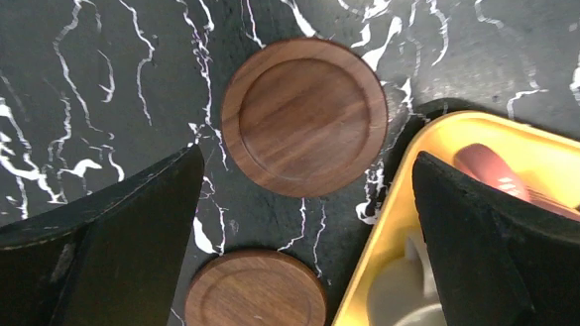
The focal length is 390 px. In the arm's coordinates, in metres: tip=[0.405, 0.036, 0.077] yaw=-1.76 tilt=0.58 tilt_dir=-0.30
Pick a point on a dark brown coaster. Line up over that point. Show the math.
Dark brown coaster: pixel (304, 110)
Going straight down, the gripper lands at: (299, 110)
Error right in the picture ≈ 0.003 m
Error up in the picture ≈ 0.000 m
Picture right, in the arm's axes = (cos(yaw), sin(yaw)) = (cos(-1.76), sin(-1.76)) = (-0.188, -0.982)
Picture up, in the arm's axes = (-sin(yaw), cos(yaw)) = (0.982, -0.188)
Move = error right × picture right + error up × picture up = 0.003 × (-0.188, -0.982) + 0.000 × (0.982, -0.188) = (-0.001, -0.003) m
Target = tip + move = (0.405, 0.036) + (-0.001, -0.003) = (0.404, 0.033) m
Length of the move = √((-0.001)² + (-0.003)²) = 0.003 m
Already lined up (within 0.02 m)? 0.003 < 0.02, so yes
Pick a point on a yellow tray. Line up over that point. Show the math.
Yellow tray: pixel (567, 169)
Going straight down, the gripper lands at: (299, 110)
Error right in the picture ≈ 0.158 m
Error up in the picture ≈ -0.040 m
Picture right, in the arm's axes = (cos(yaw), sin(yaw)) = (cos(-1.76), sin(-1.76)) = (-0.188, -0.982)
Picture up, in the arm's axes = (-sin(yaw), cos(yaw)) = (0.982, -0.188)
Move = error right × picture right + error up × picture up = 0.158 × (-0.188, -0.982) + (-0.040) × (0.982, -0.188) = (-0.069, -0.148) m
Target = tip + move = (0.405, 0.036) + (-0.069, -0.148) = (0.336, -0.112) m
Length of the move = √((-0.069)² + (-0.148)²) = 0.163 m
Already lined up (within 0.02 m)? 0.163 ≥ 0.02, so no
